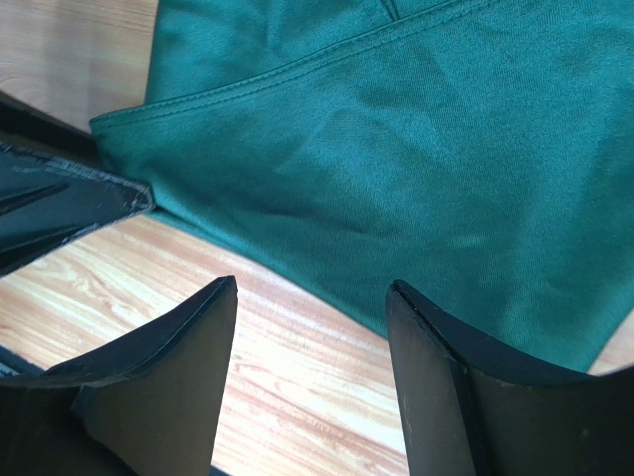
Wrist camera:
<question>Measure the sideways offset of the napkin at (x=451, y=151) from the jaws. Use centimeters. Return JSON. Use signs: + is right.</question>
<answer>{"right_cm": 5.6}</answer>
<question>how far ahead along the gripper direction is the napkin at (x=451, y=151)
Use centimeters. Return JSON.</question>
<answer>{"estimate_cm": 5.2}</answer>
